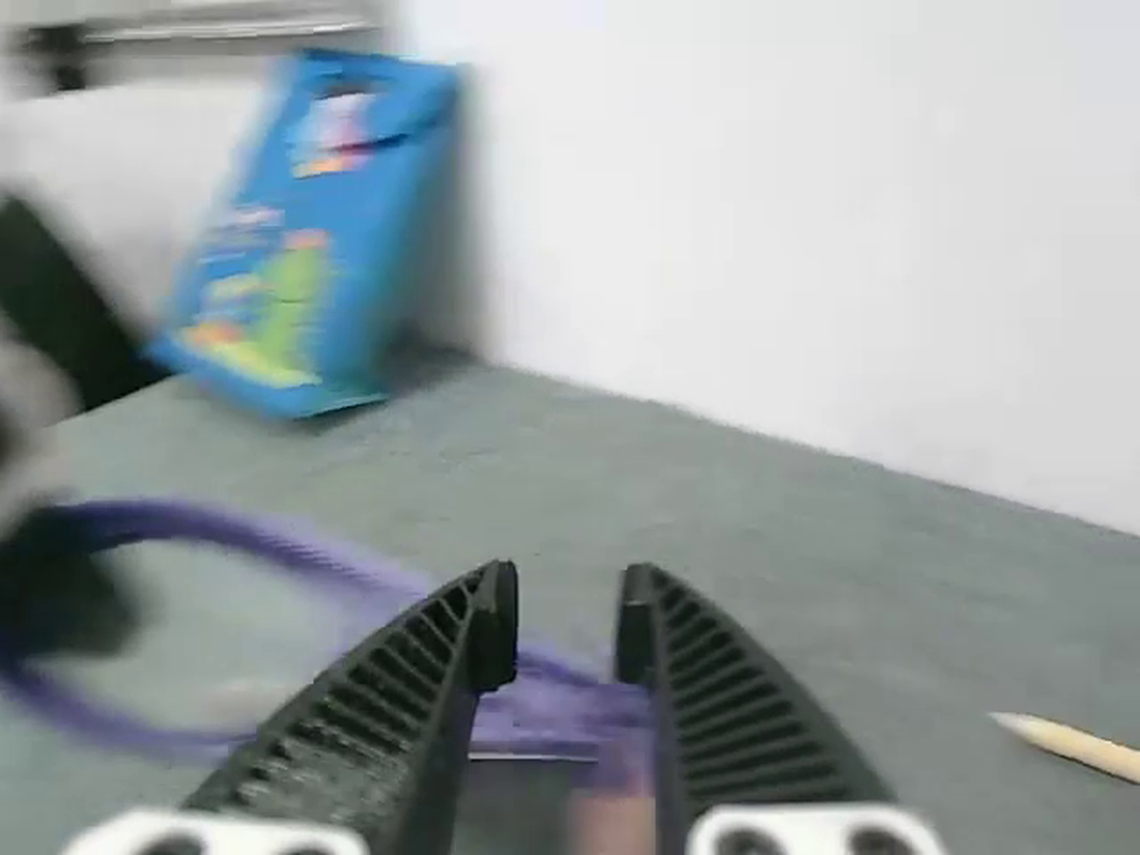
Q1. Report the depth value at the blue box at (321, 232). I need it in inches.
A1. About 22.2in from the camera.

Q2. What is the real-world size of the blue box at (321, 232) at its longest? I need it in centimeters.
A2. I'd put the blue box at (321, 232) at 27.5cm.

